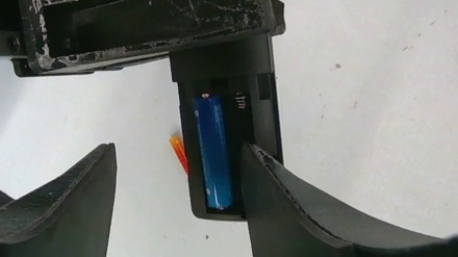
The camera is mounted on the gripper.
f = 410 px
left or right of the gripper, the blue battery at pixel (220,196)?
Confirmed: right.
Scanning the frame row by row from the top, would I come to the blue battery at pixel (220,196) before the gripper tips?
No.
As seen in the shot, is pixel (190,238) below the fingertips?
Yes.
